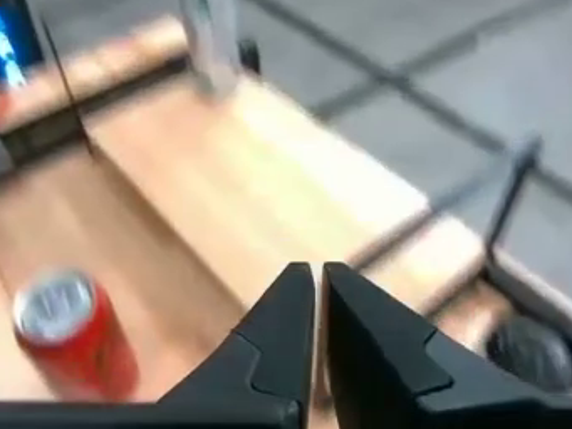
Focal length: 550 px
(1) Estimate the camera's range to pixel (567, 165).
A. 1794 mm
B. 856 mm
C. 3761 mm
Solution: A.
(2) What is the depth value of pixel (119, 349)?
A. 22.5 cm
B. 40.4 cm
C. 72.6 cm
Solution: B.
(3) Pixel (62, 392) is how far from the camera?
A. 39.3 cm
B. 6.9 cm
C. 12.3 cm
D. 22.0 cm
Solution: A.
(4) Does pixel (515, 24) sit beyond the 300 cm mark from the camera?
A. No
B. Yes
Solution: A.
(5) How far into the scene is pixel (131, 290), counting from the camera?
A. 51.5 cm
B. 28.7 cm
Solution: A.
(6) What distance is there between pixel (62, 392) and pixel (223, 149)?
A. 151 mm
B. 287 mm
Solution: B.
